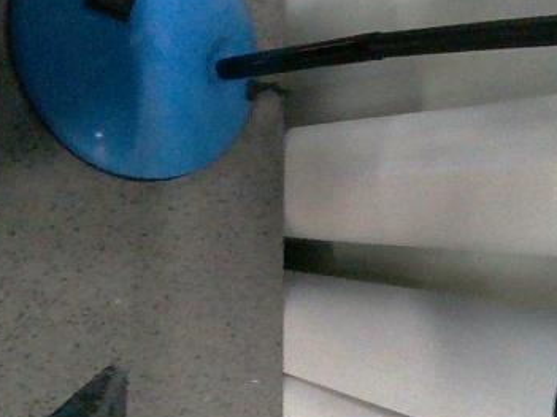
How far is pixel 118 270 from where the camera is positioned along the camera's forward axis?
334mm

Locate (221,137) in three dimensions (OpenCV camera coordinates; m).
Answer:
(-0.032, -0.040, 0.358)

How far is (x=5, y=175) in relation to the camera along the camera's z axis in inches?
11.73

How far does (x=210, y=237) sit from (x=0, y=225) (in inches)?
4.64

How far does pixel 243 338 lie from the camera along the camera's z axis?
38.7 cm

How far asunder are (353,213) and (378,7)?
4.57 inches

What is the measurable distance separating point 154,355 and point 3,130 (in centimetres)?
14.1

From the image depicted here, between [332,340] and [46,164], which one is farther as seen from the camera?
[332,340]

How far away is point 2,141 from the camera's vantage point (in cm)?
29.7

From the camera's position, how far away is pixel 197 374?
0.366 m

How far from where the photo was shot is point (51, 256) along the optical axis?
0.312 meters

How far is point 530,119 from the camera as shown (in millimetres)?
279

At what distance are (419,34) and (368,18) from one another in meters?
0.140

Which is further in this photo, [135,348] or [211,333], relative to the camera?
[211,333]

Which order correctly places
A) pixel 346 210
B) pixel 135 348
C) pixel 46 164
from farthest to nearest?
pixel 346 210
pixel 135 348
pixel 46 164

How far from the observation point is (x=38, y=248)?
308mm

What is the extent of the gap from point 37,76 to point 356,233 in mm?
190

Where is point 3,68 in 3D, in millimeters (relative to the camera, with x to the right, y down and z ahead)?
(-128, -65, 298)

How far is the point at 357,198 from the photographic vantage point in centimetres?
35.9

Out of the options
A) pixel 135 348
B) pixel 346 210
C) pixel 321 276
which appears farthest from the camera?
pixel 321 276

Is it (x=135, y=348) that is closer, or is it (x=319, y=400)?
(x=135, y=348)

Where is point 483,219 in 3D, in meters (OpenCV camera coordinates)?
(0.095, 0.005, 0.293)

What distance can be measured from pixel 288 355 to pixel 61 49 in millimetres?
226
